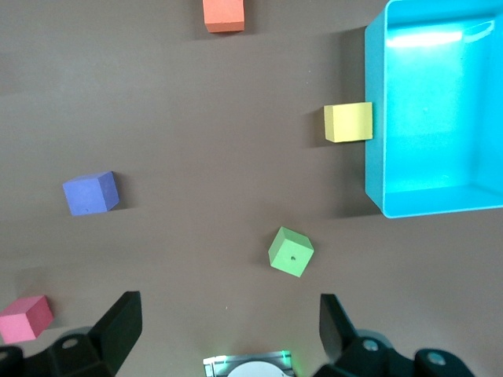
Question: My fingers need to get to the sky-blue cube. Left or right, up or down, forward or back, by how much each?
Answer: 26.1 cm left; 1.1 cm up; 35.6 cm forward

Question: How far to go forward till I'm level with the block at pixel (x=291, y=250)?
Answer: 37.5 cm

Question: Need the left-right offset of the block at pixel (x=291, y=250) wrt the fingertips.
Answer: 8.2 cm right

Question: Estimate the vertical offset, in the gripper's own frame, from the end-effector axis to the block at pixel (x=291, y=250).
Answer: 9.5 cm down

